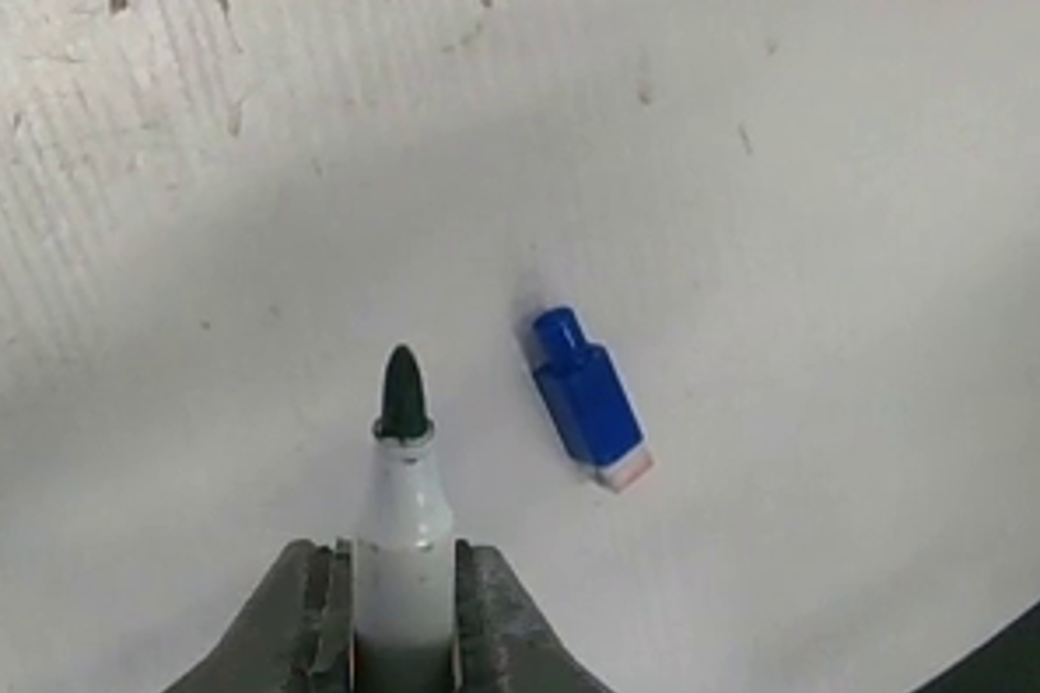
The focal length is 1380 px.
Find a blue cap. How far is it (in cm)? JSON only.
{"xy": [583, 386], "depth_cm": 27.8}
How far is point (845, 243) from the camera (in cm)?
32.1
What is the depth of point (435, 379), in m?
0.272
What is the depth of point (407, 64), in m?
0.257
